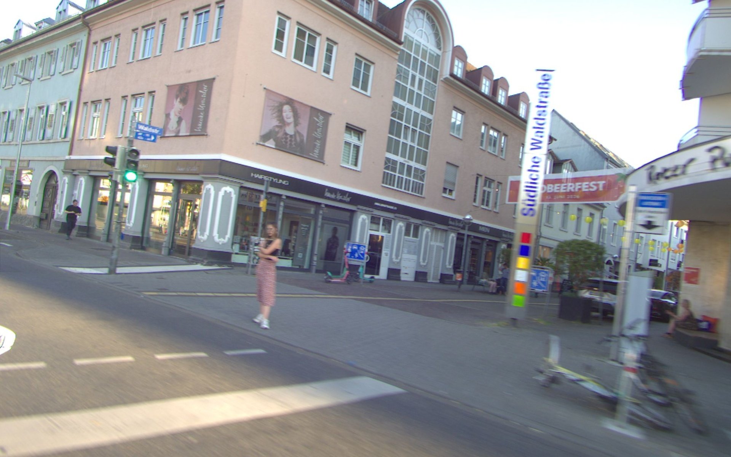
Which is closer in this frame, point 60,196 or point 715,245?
point 715,245

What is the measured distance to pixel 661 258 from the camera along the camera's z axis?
46.1 metres

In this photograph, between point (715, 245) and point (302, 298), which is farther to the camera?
point (715, 245)

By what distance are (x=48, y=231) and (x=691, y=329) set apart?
28934mm

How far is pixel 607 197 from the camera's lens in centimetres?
1705

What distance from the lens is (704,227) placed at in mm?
11564

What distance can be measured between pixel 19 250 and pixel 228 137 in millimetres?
7642

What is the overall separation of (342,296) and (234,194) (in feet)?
20.6

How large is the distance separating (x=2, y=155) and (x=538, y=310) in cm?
3375

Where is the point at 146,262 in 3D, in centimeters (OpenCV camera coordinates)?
(-752, 77, 1280)

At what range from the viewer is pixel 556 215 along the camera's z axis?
29774mm

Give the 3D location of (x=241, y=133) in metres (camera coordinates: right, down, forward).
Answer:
(-4.69, -3.79, 14.08)

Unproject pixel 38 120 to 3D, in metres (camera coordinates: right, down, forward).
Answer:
(-20.04, -6.91, 22.90)

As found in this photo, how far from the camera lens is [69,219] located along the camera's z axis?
1679cm

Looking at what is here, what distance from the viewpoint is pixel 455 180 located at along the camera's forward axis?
2199cm

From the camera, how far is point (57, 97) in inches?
846

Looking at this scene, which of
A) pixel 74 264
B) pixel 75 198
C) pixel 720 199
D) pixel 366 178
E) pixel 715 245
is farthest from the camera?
pixel 75 198

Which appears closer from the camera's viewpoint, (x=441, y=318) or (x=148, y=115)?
(x=441, y=318)

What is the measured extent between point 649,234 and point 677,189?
268cm

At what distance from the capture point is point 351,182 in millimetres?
17285

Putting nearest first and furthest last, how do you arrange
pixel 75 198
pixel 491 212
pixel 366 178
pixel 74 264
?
1. pixel 74 264
2. pixel 366 178
3. pixel 75 198
4. pixel 491 212

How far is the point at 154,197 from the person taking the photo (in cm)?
1673

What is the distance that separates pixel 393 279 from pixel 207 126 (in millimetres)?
10685
